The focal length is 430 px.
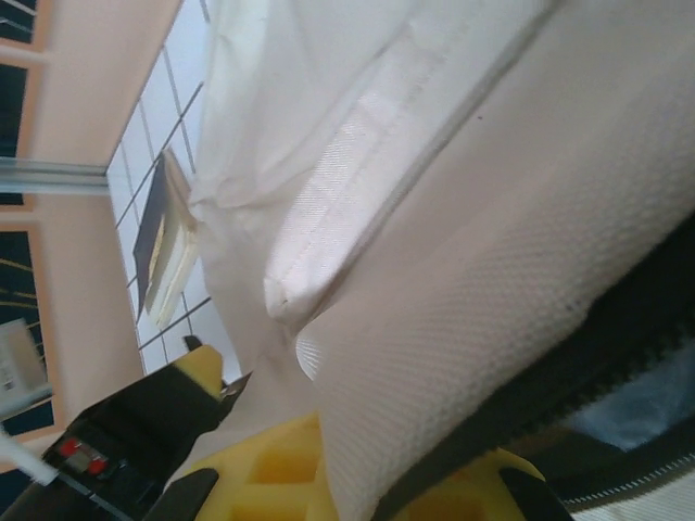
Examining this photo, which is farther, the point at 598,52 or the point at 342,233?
the point at 342,233

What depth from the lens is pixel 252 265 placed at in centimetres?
34.2

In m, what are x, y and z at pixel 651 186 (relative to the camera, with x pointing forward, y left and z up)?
(0.047, -0.034, 0.009)

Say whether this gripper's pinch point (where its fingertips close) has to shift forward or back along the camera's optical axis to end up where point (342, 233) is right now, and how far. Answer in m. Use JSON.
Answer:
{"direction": "forward", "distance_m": 0.148}

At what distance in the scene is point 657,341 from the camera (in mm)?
43

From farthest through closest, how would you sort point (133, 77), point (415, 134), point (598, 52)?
point (133, 77) > point (415, 134) > point (598, 52)

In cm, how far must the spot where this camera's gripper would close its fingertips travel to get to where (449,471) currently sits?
4.1

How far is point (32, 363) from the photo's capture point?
20.6 centimetres

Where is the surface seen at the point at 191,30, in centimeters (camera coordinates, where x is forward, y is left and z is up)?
(43.9, 16.1, 24.2)

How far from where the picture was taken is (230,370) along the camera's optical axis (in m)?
0.434

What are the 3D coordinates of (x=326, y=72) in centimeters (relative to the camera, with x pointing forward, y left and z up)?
(24.1, 1.2, 10.9)

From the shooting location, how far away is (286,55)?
0.259m

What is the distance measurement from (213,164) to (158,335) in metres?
0.327

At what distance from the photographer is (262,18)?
0.268 m

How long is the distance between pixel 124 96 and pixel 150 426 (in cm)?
53.5

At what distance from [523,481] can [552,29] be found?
0.173m

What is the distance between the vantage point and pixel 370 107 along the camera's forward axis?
0.219 metres

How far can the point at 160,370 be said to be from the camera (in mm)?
241

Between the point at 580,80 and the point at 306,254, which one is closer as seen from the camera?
the point at 580,80

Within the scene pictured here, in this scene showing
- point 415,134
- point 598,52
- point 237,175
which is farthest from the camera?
point 237,175

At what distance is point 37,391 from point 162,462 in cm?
6.9

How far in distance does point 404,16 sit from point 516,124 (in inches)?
3.03

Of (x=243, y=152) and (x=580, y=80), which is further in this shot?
(x=243, y=152)

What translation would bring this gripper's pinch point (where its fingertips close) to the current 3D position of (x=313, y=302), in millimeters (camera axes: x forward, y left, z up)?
(173, 23, 11)

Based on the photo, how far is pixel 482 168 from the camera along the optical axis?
184 mm

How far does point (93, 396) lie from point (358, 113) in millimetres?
646

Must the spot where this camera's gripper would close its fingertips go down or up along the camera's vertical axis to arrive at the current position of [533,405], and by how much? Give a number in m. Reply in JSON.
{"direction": "up", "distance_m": 0.018}
